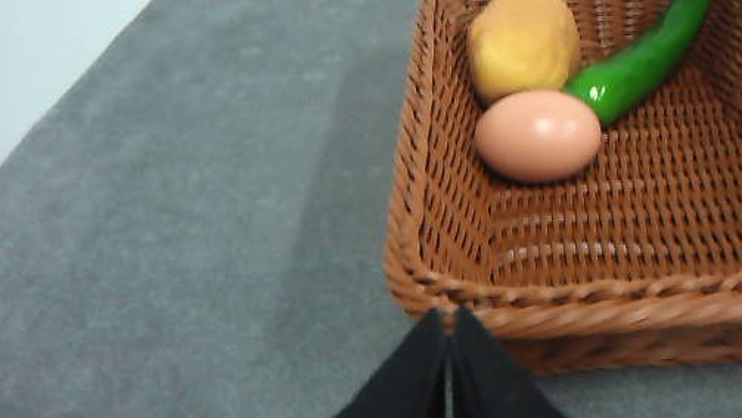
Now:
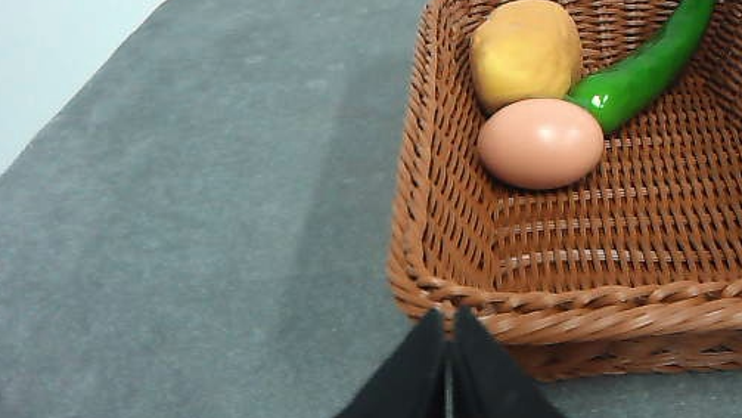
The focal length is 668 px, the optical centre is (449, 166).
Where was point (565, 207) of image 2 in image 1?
[562, 200]
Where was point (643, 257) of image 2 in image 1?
[640, 251]
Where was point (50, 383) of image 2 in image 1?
[47, 378]
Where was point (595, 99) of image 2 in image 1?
[592, 91]
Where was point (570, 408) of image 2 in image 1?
[567, 402]
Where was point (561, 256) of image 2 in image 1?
[558, 249]
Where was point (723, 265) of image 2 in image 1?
[720, 258]
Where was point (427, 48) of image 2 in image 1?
[424, 39]
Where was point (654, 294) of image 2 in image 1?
[650, 288]
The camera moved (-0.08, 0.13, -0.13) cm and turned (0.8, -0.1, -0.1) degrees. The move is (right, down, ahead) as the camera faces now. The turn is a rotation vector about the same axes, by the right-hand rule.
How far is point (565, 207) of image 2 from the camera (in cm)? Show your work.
Match in image 1: (562, 200)
Lens distortion: small
Without the rotation = (562, 200) rotated by (-0.8, 0.1, 0.1) degrees = (563, 210)
Shift in y = 210 - 207 = 3 px, too small to triangulate
Depth by eye: about 31.9 cm
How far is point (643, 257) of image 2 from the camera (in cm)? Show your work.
Match in image 1: (640, 251)
Lens distortion: small
Without the rotation = (640, 251) rotated by (-0.8, 0.1, 0.1) degrees = (641, 261)
Shift in y = 261 - 257 = 4 px, too small to triangulate
Depth by eye: about 28.6 cm
